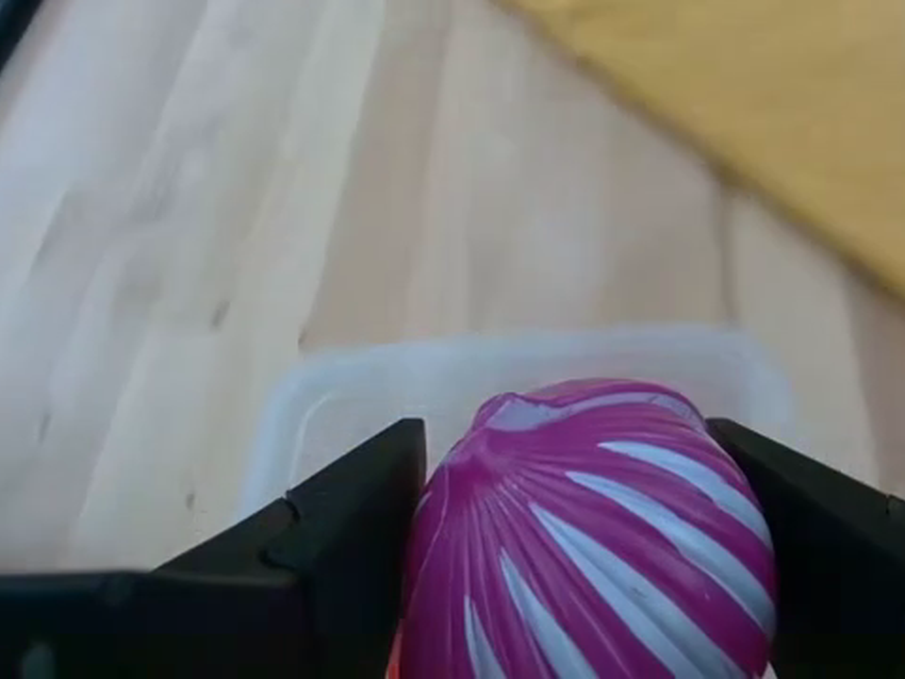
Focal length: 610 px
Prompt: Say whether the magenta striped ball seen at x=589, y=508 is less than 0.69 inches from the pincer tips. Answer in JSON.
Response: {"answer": false}

